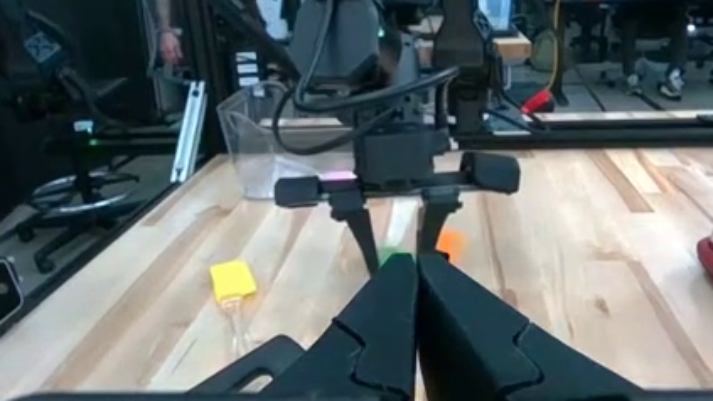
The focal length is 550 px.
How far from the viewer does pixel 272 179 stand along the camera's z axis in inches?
24.49

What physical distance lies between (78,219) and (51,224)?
25.4 cm

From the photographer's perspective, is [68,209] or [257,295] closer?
[257,295]

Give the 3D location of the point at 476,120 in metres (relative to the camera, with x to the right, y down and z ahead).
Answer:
(0.162, -0.109, 0.738)

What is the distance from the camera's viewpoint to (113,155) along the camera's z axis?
864 mm

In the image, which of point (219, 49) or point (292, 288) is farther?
point (219, 49)

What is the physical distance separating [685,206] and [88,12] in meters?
3.38

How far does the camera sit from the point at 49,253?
2415mm

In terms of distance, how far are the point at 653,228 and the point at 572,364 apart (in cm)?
51.4

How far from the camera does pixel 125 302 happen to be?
0.46m

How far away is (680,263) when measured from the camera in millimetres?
447

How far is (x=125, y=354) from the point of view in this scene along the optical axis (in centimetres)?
39.5

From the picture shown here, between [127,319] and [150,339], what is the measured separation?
38mm

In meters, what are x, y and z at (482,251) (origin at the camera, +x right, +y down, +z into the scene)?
(0.114, 0.046, 0.494)

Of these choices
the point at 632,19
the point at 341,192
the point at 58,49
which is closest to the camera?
the point at 341,192

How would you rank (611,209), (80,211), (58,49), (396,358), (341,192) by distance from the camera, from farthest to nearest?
(80,211), (58,49), (611,209), (341,192), (396,358)

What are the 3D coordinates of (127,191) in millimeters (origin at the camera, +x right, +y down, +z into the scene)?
(-1072, -45, 2606)

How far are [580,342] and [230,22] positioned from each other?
0.60 m

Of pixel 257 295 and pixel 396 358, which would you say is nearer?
pixel 396 358

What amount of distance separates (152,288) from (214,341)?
105 mm

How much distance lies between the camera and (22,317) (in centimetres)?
44.4

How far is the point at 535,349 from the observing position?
0.217ft

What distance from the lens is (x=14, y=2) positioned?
0.76 metres
